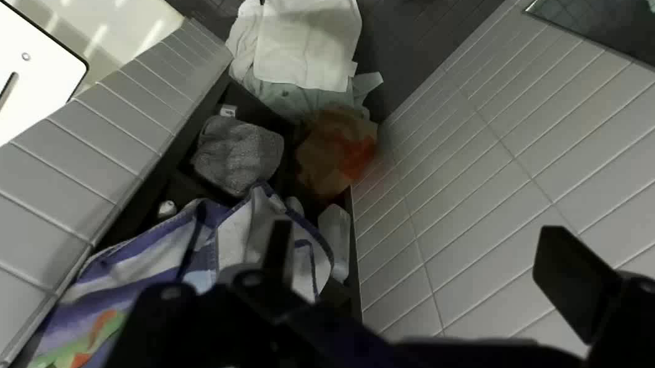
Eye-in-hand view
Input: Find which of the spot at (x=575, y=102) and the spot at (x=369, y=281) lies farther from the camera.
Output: spot at (x=369, y=281)
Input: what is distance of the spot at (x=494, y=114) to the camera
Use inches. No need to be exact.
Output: 39
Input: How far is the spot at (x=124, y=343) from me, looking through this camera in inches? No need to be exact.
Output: 4
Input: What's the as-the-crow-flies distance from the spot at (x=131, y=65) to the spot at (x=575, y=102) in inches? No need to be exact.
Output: 32
